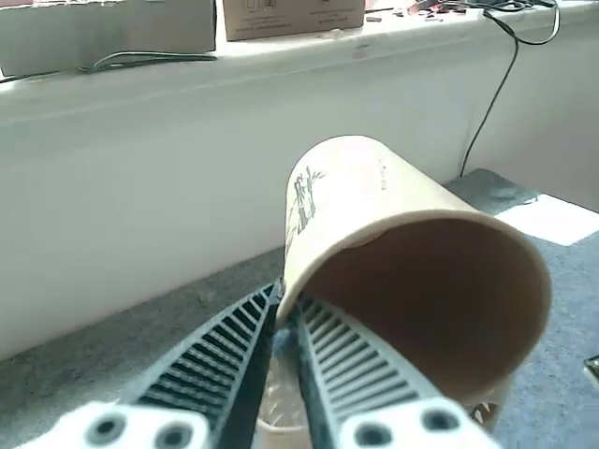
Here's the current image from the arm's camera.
Less than 300 mm from the camera: is that where point (28, 282) is? (Y/N)

N

i need the depth for point (549, 189)
[millimetres] No need to be exact. Tell me briefly.

Depth: 955 mm.

What's the depth to point (112, 101) in millimetres? No need to be exact. Tell me briefly.

392 mm or so.

How far back from the lens is point (433, 44) in millimetres? No need to be exact. Tell me briefly.

I'd estimate 570 mm.

200 mm — is point (207, 119) closer than that to the camera? (Y/N)

N

In the actual world, point (177, 160) is how far from point (207, 119) in millimetres? No need to be exact. Tell me briefly.

Approximately 57 mm.

what is distance between point (28, 282) and point (112, 101)
[millimetres] No need to be exact. Tell me briefly.

Around 212 mm.

